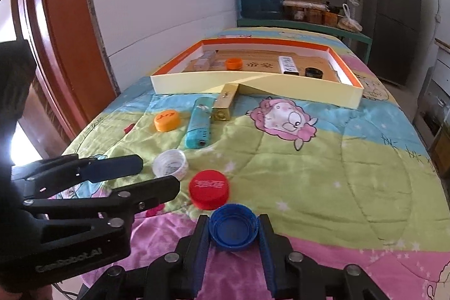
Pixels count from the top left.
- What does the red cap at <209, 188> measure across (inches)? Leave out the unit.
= 1.1
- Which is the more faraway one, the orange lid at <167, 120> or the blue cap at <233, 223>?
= orange lid
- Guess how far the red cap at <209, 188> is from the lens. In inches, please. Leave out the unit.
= 5.4
